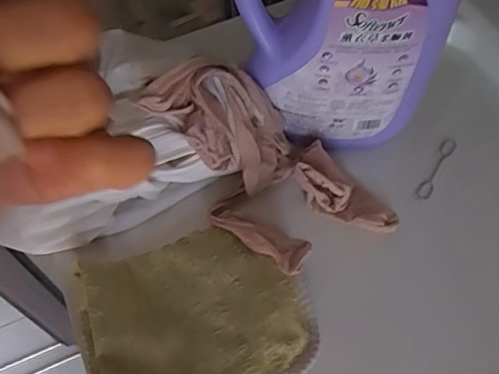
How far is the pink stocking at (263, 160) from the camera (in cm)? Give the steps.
Edge pixels: (193, 58), (378, 231)
True size ≈ 21.1 cm
Size in the image = √((378 - 193)² + (231 - 58)²) = 253 px
Focal length ≈ 530 px
Depth = focal length · true size / size in the image = 530 · 21.1 / 253 = 44.2 cm
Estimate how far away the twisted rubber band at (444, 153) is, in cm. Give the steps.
Edge pixels: (451, 138), (419, 199)
True size ≈ 6.8 cm
Size in the image = √((451 - 419)² + (199 - 138)²) = 69 px
Depth = focal length · true size / size in the image = 530 · 6.8 / 69 = 52.2 cm
